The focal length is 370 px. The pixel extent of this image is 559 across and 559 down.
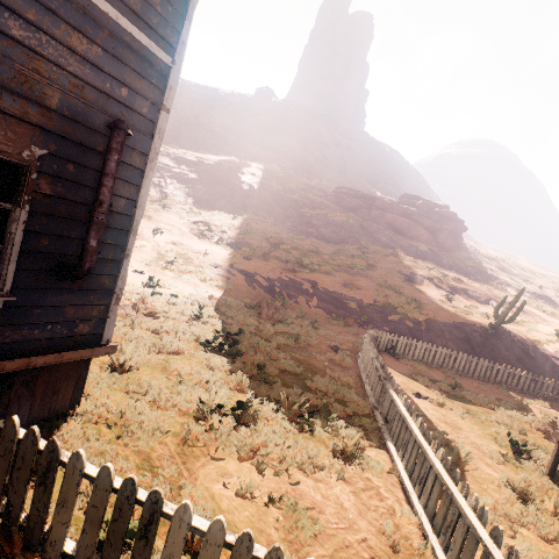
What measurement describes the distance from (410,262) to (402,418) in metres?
29.1

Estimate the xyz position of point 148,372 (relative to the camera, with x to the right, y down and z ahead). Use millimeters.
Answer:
(-2700, 1904, 7535)

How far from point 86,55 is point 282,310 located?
610 inches

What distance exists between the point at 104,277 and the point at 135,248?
1803cm

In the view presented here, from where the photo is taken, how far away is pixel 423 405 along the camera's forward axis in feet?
35.1

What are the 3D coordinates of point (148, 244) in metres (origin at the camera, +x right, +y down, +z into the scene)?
(-8.17, -2.16, 22.76)

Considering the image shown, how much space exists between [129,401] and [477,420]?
9625 millimetres

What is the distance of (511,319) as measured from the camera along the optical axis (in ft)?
64.1

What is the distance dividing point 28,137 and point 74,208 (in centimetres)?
89

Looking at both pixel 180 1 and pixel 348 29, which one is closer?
pixel 180 1

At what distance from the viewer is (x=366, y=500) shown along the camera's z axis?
5382mm

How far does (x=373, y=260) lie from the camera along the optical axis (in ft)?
103

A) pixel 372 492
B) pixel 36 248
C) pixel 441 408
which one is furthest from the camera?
pixel 441 408

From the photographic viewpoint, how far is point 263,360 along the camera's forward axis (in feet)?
32.2

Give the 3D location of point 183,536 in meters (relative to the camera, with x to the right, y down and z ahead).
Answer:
(-0.75, 1.97, 2.84)

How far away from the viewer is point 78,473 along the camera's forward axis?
9.91ft

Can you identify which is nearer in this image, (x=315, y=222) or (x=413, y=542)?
(x=413, y=542)

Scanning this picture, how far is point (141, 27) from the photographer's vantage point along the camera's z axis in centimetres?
436

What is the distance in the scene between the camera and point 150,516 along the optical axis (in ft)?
9.47

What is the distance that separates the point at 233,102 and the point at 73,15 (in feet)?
221

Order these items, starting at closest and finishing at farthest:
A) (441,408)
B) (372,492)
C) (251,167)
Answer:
(372,492), (441,408), (251,167)

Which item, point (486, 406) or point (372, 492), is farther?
point (486, 406)

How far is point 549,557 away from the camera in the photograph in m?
5.31
